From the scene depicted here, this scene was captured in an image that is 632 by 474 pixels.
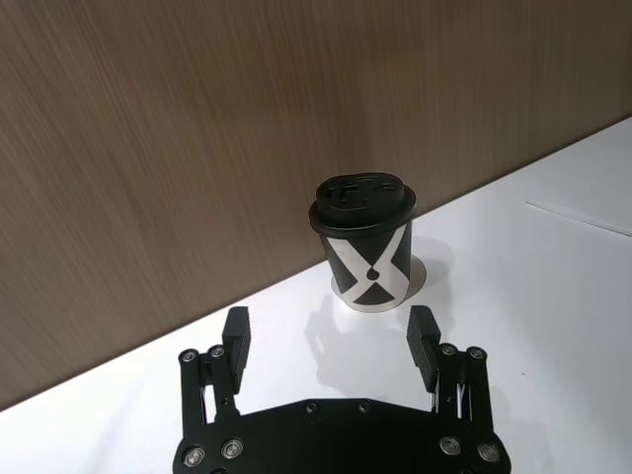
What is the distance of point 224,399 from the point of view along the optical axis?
5.63 inches

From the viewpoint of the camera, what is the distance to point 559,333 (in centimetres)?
28.6

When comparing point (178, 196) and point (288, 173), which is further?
point (288, 173)

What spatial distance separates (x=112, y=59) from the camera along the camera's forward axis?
0.926 feet

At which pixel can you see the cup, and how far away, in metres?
(368, 248), 0.301 metres

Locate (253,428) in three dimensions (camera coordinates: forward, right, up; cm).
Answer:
(11.5, -1.8, -5.6)

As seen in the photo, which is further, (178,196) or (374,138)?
(374,138)

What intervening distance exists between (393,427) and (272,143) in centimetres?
29.4

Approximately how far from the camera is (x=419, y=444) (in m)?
0.109

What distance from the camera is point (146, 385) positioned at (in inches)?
12.94

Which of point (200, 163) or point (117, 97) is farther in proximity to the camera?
point (200, 163)

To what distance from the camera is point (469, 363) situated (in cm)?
14.6

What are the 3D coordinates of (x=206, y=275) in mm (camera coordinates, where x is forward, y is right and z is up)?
(384, -107, -36)

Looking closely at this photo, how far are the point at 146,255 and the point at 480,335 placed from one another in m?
0.291

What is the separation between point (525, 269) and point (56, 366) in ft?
1.437

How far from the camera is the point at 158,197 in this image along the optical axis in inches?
13.20

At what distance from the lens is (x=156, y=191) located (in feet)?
1.091

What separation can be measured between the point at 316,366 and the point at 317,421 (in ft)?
0.639
